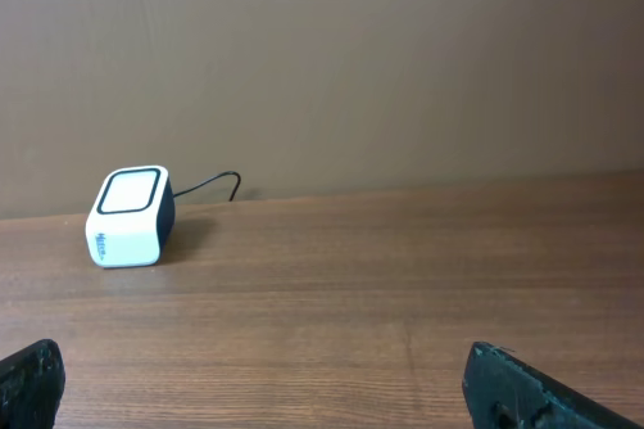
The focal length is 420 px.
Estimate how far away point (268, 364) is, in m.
0.339
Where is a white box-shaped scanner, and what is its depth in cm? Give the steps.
Location: (130, 222)
Edge pixels: (89, 216), (173, 216)
Apparent span = 173 - 89 = 84 px
Actual span ≈ 10.1 cm
Distance from the camera = focal length · actual span / apparent span = 420 · 10.1 / 84 = 50.5 cm
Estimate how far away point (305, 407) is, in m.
0.298
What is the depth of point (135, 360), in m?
0.363
